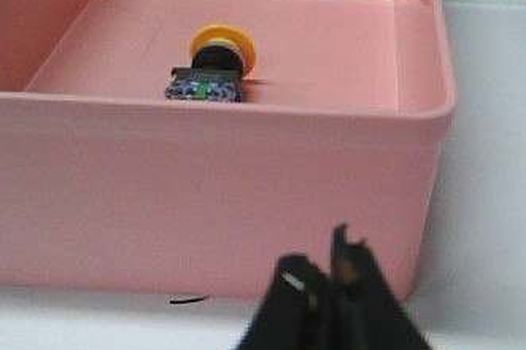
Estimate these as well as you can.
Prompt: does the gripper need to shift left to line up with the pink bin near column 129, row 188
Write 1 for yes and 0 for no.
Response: 1

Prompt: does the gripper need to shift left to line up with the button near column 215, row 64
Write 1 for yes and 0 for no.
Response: 1

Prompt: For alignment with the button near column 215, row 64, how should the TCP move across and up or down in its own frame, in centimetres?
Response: Left: 6 centimetres, down: 6 centimetres

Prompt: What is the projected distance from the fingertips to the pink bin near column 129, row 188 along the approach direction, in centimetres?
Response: Approx. 16 centimetres

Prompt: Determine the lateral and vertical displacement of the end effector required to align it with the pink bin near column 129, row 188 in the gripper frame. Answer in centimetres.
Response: Left: 7 centimetres, down: 6 centimetres

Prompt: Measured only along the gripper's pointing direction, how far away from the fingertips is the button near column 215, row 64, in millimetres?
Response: Approx. 311 millimetres

